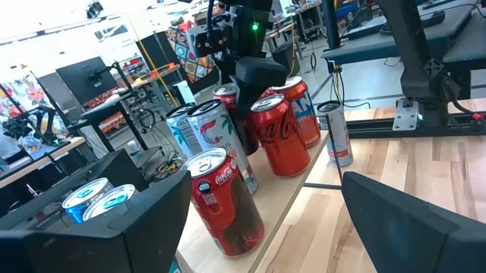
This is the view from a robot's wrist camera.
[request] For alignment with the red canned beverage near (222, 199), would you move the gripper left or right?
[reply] Left.
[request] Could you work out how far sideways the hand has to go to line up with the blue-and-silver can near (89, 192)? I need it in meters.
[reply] 0.19 meters left.
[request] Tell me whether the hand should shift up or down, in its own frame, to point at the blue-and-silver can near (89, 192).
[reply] Down.
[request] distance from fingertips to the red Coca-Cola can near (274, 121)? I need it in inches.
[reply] 10 inches.
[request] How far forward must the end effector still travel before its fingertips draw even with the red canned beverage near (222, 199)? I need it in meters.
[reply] 0.12 meters.
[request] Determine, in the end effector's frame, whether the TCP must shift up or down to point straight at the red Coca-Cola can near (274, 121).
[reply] Down.
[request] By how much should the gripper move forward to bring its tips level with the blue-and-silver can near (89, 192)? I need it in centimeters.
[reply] 15 centimeters.
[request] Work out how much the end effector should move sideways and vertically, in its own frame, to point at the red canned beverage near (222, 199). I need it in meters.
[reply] 0.03 meters left, 0.09 meters down.
